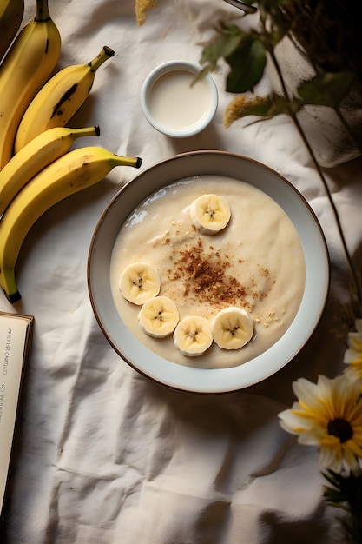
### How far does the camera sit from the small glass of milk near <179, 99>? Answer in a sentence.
Relative to the camera, the small glass of milk near <179, 99> sits at a depth of 69.5 cm.

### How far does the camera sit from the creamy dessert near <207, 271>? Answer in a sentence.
Relative to the camera, the creamy dessert near <207, 271> sits at a depth of 67.5 cm.

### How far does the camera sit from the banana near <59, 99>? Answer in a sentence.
Relative to the camera, the banana near <59, 99> sits at a depth of 68.1 cm.

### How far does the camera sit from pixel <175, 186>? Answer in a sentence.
Relative to the camera, pixel <175, 186> sits at a depth of 69.3 cm.

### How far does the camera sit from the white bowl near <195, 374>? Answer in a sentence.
Relative to the camera, the white bowl near <195, 374> sits at a depth of 66.9 cm.

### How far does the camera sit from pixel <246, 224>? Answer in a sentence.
Relative to the camera, pixel <246, 224> sits at a depth of 68.0 cm.

